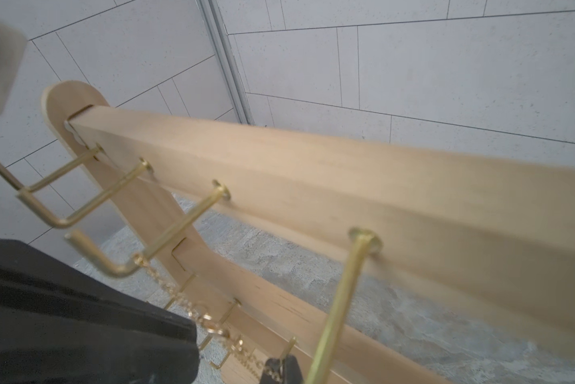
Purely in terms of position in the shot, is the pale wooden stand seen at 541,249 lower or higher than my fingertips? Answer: Higher.
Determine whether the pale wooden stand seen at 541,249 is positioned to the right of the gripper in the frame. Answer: Yes.
